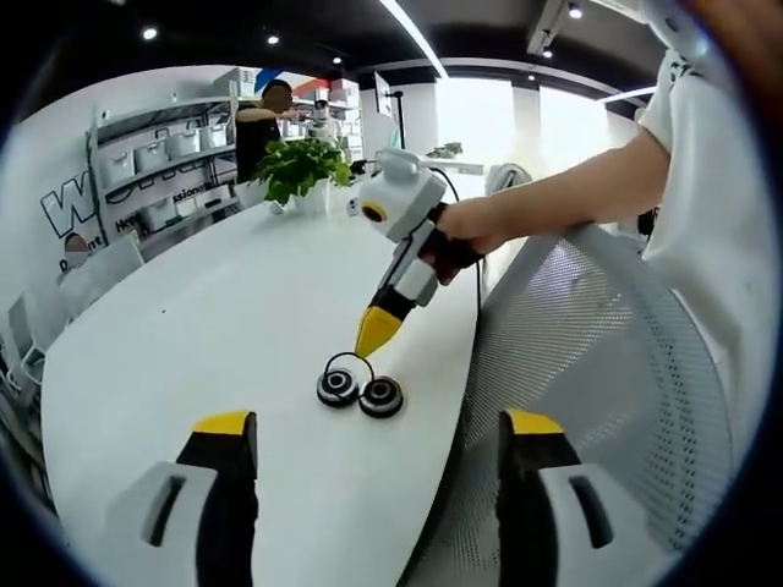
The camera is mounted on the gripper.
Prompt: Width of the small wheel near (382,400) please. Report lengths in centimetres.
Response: 4.2 centimetres

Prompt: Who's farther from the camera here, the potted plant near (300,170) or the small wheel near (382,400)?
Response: the potted plant

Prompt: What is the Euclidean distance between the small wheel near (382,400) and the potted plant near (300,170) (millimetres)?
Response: 803 millimetres

